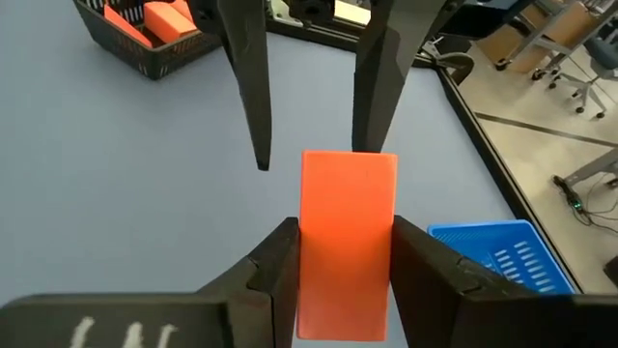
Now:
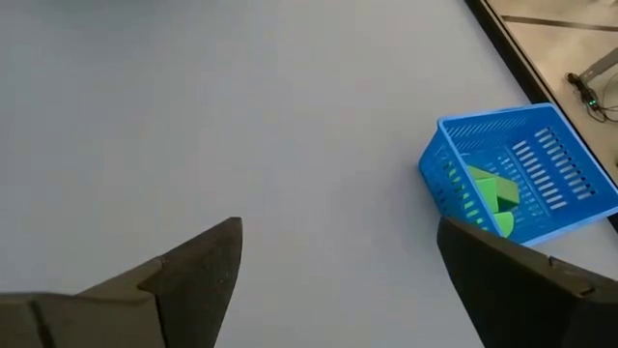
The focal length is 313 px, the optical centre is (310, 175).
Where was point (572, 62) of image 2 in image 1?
[557, 166]
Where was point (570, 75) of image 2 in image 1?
[555, 178]
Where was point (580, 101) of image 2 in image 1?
[566, 202]
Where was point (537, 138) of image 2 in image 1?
[516, 249]
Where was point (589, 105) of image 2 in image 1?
[574, 208]
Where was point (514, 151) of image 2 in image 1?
[496, 257]
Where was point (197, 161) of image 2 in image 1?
[213, 237]
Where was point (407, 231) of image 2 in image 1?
[394, 326]
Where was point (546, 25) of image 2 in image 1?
[533, 129]
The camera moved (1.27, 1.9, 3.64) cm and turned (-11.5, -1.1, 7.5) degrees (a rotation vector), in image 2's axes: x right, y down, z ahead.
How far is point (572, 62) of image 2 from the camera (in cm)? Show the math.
In image 1: (557, 166)
Lens distortion: small
With the camera's turn undone = (557, 166) rotated by (11.5, 1.1, -7.5) degrees = (569, 67)
Shift in y = 67 - 62 = 5 px, too small to triangulate
Depth ≈ 224.3 cm
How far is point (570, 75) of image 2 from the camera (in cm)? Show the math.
In image 1: (555, 178)
Lens distortion: small
With the camera's turn undone = (555, 178) rotated by (11.5, 1.1, -7.5) degrees = (566, 80)
Shift in y = 80 - 75 = 5 px, too small to triangulate
Depth ≈ 212.3 cm
